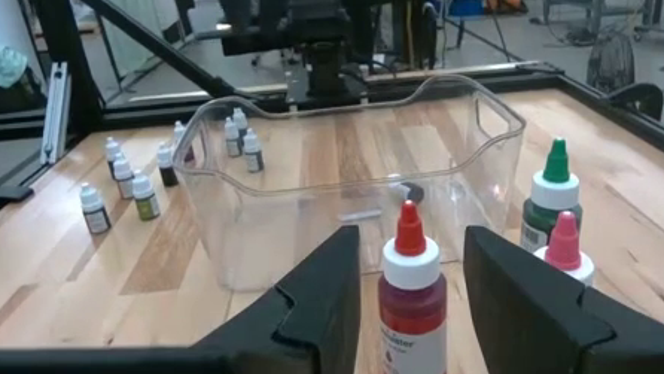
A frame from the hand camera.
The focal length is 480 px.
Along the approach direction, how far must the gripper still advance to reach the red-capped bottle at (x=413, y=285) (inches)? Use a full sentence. The gripper's remaining advance to be level with the red-capped bottle at (x=413, y=285) is 3.7 in.
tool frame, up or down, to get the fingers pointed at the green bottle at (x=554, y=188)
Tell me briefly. It's down in the gripper's frame.
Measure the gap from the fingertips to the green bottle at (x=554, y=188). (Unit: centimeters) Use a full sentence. The green bottle at (x=554, y=188) sits 20.3 cm from the gripper's fingertips.
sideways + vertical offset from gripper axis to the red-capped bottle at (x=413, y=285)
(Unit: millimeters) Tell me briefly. It's 11 mm to the right and 77 mm down.
